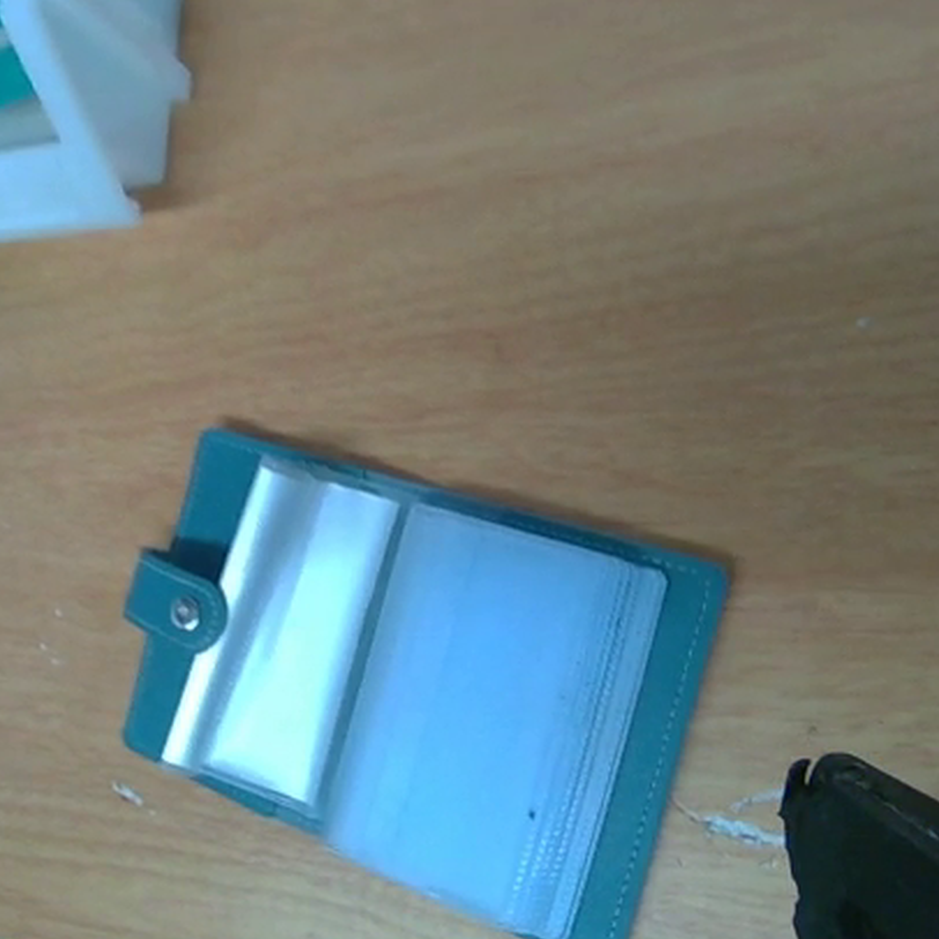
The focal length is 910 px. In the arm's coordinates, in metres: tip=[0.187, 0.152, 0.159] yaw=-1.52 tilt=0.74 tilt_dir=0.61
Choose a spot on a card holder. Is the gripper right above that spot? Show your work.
Card holder: pixel (445, 683)
Spot straight below the gripper: (618, 706)
Offset right in the image: about -0.044 m
Offset up in the image: about 0.004 m
Image right, in the arm's axes = (cos(yaw), sin(yaw)) = (cos(-1.52), sin(-1.52)) = (0.051, -0.999)
Image up, in the arm's axes = (-sin(yaw), cos(yaw)) = (0.999, 0.051)
Move = offset right * image right + offset up * image up = -0.044 * (0.051, -0.999) + 0.004 * (0.999, 0.051) = (0.002, 0.044) m
Goal = tip + move = (0.187, 0.152) + (0.002, 0.044) = (0.189, 0.196) m
Length of the move = sqrt(0.002^2 + 0.044^2) = 0.044 m
Lined up (within 0.02 m)? 0.044 >= 0.02, so no
